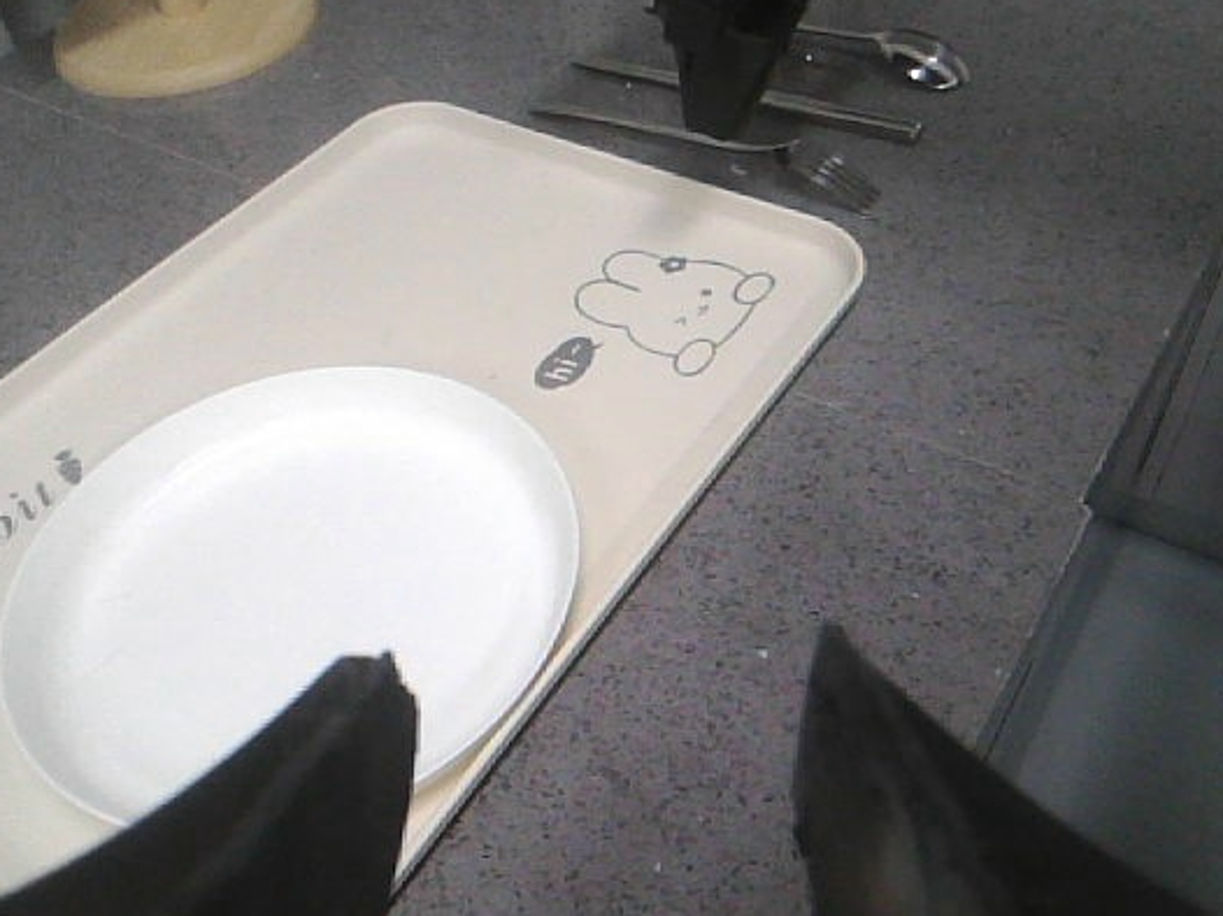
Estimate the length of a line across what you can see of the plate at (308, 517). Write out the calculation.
True size ~ 18.0 cm
Edges: (3, 624), (577, 548)
Size in pixels = sqrt((577 - 3)**2 + (624 - 548)**2) = 579 px
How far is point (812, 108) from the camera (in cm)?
55.2
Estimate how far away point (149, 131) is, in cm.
59.3
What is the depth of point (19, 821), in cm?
33.3
